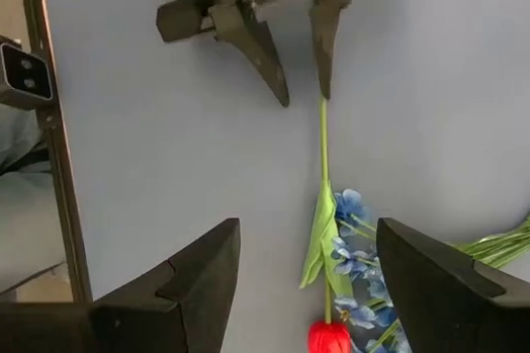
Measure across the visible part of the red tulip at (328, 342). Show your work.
Physical span ~ 3.4 cm
Edges: (307, 342), (350, 342)
Apparent span = 350 - 307 = 43 px
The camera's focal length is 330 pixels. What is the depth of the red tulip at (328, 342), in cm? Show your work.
Distance = focal length * physical span / apparent span = 330 * 3.4 / 43 = 26.1 cm
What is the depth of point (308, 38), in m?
0.292
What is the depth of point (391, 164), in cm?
27.5
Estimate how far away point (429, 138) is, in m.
0.273
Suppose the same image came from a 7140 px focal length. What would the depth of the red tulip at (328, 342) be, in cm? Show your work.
Distance = focal length * physical span / apparent span = 7140 * 3.4 / 43 = 564.6 cm
